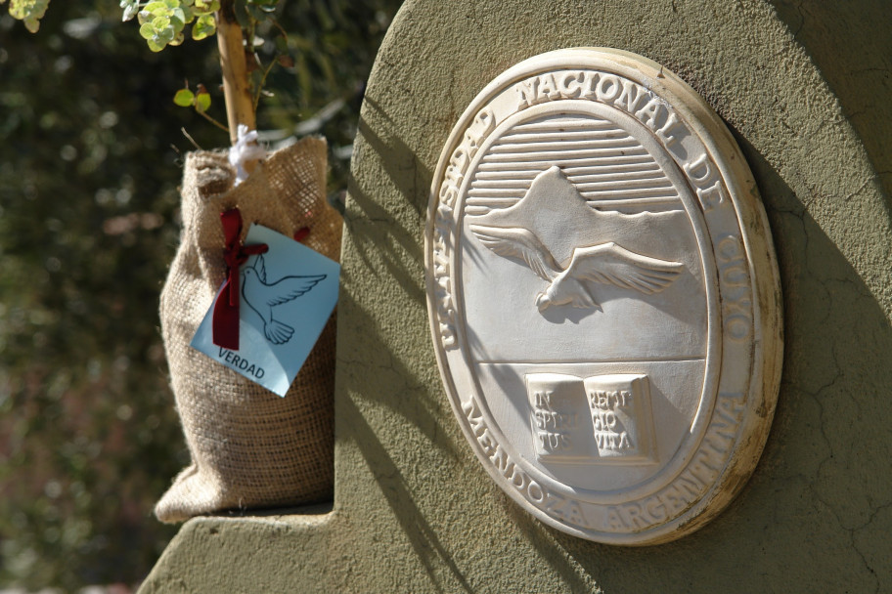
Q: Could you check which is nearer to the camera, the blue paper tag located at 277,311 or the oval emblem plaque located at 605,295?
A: The oval emblem plaque, by the look of it.
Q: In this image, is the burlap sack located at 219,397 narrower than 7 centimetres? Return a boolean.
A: False
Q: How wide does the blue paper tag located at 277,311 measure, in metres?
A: 0.083 metres wide.
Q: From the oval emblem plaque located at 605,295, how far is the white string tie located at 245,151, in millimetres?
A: Close to 339 millimetres.
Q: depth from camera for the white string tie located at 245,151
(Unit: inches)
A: Roughly 42.0 inches.
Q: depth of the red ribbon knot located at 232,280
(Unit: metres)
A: Close to 1.065 metres.
